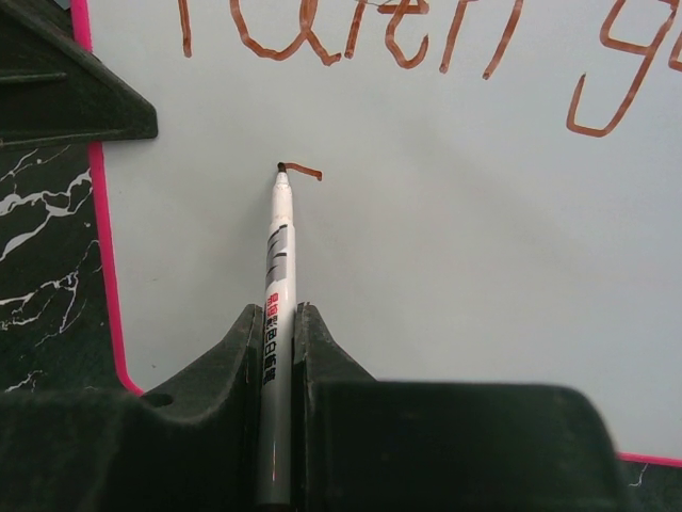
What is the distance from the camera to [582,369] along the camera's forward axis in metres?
0.260

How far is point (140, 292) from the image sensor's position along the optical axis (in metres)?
0.224

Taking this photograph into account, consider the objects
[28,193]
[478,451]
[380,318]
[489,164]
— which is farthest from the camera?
[28,193]

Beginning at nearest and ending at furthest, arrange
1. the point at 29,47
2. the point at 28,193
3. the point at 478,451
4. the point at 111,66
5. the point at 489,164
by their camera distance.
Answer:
1. the point at 478,451
2. the point at 29,47
3. the point at 111,66
4. the point at 489,164
5. the point at 28,193

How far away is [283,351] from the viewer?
12.0 centimetres

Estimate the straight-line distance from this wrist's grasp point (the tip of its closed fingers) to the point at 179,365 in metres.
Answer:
0.133

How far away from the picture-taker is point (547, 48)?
17.3 centimetres

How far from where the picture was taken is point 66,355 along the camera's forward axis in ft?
0.925

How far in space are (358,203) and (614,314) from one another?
0.144 m

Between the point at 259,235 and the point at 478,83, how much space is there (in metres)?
0.109

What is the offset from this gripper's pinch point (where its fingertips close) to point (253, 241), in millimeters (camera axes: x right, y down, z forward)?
(-21, -26, 63)

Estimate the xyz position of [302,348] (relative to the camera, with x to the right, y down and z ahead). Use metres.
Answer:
(-0.009, 0.021, 0.103)

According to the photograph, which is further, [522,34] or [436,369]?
[436,369]

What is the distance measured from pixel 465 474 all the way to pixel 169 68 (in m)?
0.178

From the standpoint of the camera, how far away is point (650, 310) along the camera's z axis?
9.40 inches

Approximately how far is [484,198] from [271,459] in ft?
0.488

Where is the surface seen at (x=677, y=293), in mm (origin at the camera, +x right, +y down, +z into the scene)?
(162, 18, 233)

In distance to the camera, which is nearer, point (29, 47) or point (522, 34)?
point (29, 47)

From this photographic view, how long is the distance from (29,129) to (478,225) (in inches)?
7.23

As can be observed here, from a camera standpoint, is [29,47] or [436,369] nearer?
[29,47]

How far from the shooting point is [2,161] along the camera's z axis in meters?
0.307

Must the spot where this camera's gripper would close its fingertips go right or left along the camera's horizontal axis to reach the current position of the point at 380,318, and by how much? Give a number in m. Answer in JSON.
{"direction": "right", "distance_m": 0.039}

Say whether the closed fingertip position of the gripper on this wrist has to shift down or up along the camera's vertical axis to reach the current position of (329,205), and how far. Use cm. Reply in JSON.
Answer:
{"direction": "up", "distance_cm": 4.1}

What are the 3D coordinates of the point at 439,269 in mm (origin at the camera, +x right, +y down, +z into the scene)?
(46, 6, 221)

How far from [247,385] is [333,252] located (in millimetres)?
128

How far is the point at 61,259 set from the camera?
29.7 centimetres

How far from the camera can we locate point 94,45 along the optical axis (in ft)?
0.536
